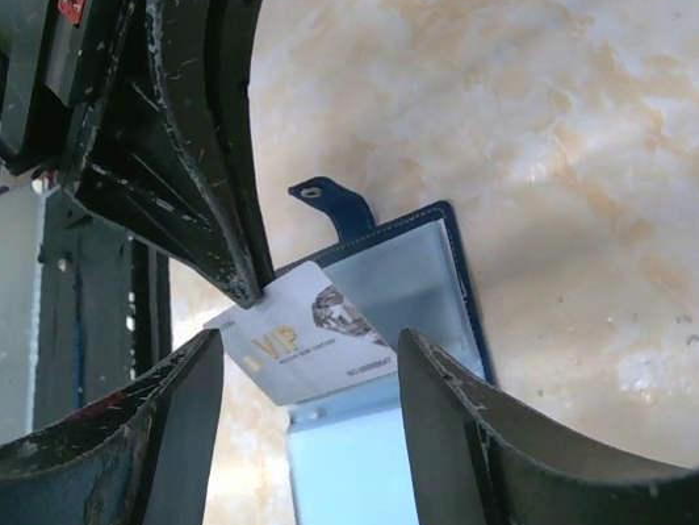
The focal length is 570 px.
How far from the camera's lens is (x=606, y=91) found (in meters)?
0.229

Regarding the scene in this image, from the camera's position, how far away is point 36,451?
7.1 cm

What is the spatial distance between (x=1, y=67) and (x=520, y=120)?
0.335 metres

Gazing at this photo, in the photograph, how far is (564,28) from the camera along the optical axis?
0.805 ft

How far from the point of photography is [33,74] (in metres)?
0.161

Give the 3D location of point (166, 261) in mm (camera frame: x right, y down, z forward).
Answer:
(-122, -1, 371)

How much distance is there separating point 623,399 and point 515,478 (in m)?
0.157

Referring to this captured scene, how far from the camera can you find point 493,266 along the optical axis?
0.784ft

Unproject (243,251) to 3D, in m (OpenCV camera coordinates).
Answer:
(-0.039, -0.004, 0.208)

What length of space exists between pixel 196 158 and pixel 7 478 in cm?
14.5

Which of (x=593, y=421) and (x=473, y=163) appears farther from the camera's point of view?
(x=473, y=163)

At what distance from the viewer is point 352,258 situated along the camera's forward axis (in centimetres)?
27.5

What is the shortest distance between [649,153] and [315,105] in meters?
0.175

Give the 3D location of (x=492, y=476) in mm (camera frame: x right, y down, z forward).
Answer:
(18, 27, 72)

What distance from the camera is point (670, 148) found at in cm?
21.0

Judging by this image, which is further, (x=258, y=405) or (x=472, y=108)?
(x=258, y=405)

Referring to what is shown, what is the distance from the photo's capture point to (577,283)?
0.218 m

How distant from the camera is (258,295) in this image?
0.217 m

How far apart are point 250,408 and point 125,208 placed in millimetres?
134

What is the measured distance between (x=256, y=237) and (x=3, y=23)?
0.105 meters

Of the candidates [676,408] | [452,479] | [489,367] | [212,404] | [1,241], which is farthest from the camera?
[1,241]

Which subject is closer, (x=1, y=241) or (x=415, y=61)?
(x=415, y=61)

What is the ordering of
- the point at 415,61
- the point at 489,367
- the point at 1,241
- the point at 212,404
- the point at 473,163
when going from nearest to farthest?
the point at 212,404
the point at 489,367
the point at 473,163
the point at 415,61
the point at 1,241
